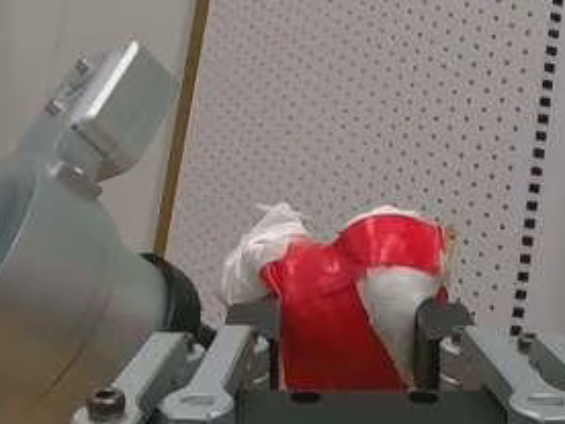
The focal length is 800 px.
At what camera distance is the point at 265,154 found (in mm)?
883

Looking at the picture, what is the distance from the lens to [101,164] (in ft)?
0.848

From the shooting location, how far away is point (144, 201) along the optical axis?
3.450 ft

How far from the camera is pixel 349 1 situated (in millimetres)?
806

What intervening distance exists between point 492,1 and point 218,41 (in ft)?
1.347

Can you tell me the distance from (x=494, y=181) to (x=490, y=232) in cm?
4.1

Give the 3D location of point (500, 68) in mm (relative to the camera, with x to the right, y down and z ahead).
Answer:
(181, -119, 654)

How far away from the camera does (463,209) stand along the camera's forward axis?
2.186 ft

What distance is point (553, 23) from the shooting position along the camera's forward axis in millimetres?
624

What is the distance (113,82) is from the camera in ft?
0.854

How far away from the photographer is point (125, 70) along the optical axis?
0.864 feet

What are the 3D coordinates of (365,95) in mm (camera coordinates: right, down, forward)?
(81, -114, 771)

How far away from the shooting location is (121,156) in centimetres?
26.4

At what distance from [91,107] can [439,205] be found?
0.476 metres

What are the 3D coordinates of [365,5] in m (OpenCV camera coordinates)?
(0.083, -0.207, 0.786)

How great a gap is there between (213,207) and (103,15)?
44.3cm
